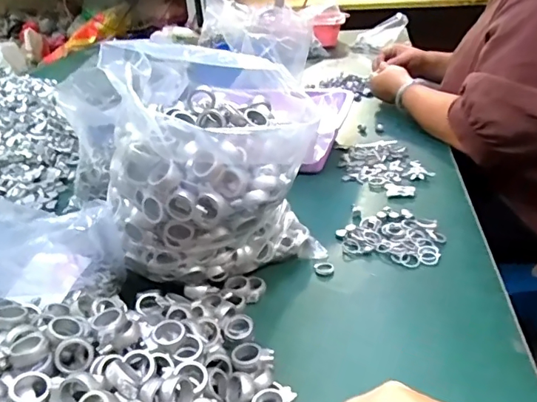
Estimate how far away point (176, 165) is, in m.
0.399
